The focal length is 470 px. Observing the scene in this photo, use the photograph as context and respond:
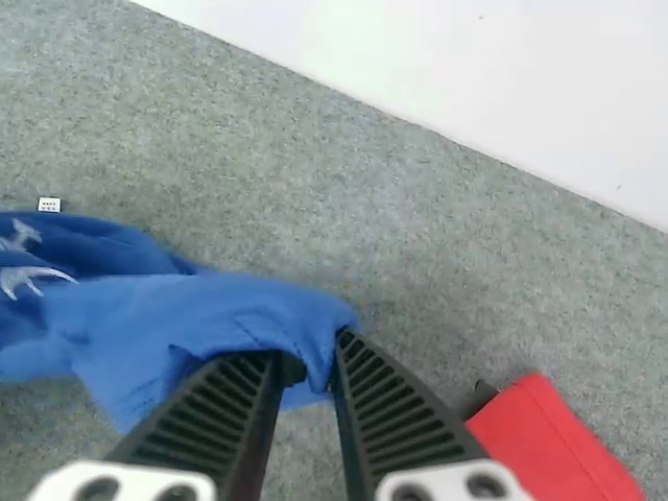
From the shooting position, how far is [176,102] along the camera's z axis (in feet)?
1.382

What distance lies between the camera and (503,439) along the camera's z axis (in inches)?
12.87

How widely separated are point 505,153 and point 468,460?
0.454m

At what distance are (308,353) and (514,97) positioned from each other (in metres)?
0.386

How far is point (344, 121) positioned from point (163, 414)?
0.402 m

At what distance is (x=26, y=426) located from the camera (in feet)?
1.010

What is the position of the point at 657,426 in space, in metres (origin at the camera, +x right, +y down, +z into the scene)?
(0.293, 0.161, 0.422)

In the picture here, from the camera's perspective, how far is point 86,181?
14.82 inches

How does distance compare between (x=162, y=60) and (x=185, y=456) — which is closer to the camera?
(x=185, y=456)

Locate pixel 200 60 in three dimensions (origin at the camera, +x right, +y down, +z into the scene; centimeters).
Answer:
(-12.1, -17.5, 44.4)

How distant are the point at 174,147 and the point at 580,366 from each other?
406mm

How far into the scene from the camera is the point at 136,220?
373 millimetres

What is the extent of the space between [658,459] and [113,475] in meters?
0.489

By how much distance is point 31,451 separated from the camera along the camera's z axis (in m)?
0.303

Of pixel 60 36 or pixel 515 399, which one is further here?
pixel 60 36

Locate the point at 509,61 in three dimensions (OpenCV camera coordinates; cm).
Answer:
(15.0, -15.5, 39.6)

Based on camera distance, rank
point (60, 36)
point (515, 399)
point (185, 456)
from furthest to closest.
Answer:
1. point (60, 36)
2. point (515, 399)
3. point (185, 456)

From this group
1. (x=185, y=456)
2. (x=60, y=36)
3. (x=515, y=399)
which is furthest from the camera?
(x=60, y=36)

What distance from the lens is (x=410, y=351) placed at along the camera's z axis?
38.9 cm

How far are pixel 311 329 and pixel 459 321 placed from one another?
0.313 metres

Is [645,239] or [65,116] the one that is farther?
[645,239]

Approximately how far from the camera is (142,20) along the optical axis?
17.50 inches

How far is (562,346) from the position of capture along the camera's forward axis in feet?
1.402
